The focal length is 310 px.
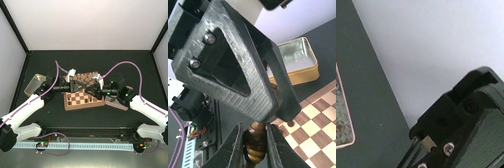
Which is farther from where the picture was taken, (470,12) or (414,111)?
(414,111)

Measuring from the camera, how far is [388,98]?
27.20 inches

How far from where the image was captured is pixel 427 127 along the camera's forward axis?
0.601 ft

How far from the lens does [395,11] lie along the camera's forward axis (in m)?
0.721

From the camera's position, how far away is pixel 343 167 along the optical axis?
468mm

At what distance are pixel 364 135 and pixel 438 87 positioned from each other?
0.829 ft

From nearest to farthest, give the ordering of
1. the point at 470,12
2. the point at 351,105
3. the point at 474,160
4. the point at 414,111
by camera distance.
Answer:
the point at 474,160, the point at 351,105, the point at 470,12, the point at 414,111

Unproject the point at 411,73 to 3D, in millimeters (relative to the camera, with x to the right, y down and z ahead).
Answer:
(-21, -24, 749)

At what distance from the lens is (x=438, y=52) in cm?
72.1

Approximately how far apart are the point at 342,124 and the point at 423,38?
33.7 centimetres

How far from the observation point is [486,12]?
67.4 cm

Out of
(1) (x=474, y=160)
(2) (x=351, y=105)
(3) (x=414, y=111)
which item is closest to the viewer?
(1) (x=474, y=160)

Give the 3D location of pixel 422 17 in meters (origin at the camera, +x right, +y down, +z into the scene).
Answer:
(0.004, -0.147, 0.710)

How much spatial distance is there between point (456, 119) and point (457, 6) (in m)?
0.544

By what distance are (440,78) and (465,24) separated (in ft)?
0.428

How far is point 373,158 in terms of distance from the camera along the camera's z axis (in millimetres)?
555

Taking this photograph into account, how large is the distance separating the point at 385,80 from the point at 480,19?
24.2cm

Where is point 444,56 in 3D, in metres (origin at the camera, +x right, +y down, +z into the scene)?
(0.053, -0.060, 0.720)

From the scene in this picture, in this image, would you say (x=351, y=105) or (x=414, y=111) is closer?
(x=351, y=105)

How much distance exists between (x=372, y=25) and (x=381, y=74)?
127 millimetres

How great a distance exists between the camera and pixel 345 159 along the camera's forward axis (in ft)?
1.571

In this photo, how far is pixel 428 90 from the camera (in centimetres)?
75.0
